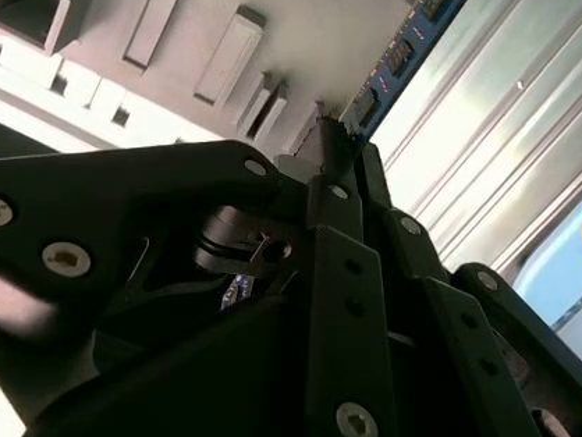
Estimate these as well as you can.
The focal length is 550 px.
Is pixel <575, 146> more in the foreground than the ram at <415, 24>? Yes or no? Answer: No.
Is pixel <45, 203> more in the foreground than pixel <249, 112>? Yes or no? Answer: Yes.
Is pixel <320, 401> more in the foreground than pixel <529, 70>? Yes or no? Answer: Yes.
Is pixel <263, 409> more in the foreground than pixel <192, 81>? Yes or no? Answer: Yes.
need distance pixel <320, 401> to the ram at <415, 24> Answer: 115 millimetres.
